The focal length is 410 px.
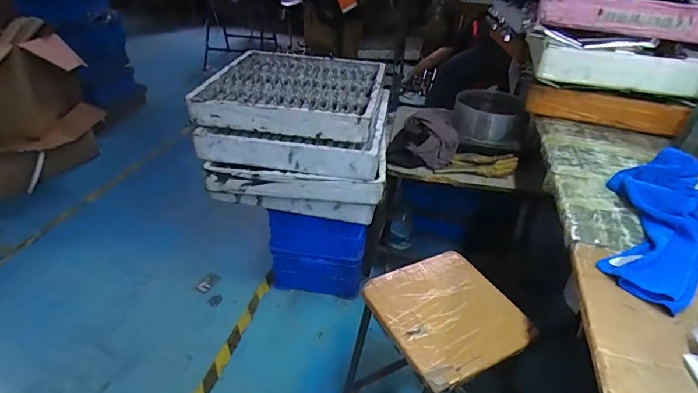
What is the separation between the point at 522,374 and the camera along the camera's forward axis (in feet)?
3.973

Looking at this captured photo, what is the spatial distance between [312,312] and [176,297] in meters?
0.523

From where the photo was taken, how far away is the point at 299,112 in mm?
1150

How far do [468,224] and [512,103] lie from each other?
0.474m

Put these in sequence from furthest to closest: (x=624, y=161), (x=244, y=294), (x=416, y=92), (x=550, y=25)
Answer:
(x=416, y=92) > (x=244, y=294) > (x=550, y=25) > (x=624, y=161)

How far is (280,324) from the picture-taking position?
1460mm

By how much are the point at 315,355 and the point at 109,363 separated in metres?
0.681

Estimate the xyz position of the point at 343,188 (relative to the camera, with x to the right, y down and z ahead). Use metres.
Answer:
(-0.016, -0.023, 1.213)

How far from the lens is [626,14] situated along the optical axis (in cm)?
103.0

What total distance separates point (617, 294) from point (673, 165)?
1.413 feet

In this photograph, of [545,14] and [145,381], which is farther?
[145,381]

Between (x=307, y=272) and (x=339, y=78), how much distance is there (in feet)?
2.340

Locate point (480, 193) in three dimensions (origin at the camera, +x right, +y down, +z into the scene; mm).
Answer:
(501, -10, 1572)

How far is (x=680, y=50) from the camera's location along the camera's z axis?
40.75 inches

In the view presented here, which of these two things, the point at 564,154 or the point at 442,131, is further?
the point at 442,131

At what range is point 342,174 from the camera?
117.1 centimetres

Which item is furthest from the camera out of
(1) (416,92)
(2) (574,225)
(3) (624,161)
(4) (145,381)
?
(1) (416,92)

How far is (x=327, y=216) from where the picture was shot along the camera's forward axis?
1292 mm

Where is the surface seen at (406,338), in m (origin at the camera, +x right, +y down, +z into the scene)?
(0.111, 0.275, 0.804)

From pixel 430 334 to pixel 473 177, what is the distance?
0.593 m

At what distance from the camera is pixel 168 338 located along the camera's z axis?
54.78 inches

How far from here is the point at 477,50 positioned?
98.61 inches

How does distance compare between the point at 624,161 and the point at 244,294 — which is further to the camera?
the point at 244,294
